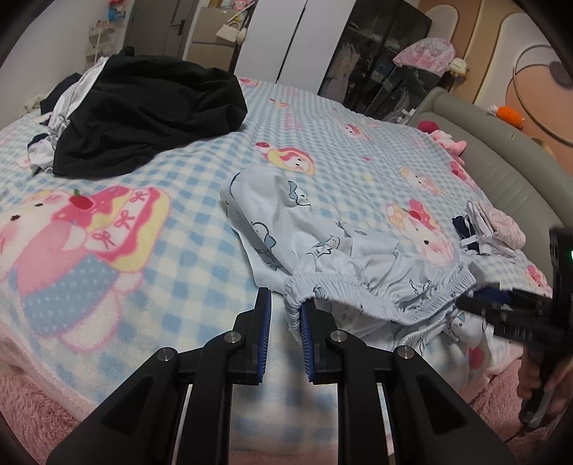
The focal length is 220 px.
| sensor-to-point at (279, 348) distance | 0.142 metres |
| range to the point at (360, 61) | 1.470 metres |
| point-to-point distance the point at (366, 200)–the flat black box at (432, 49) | flat black box not visible |
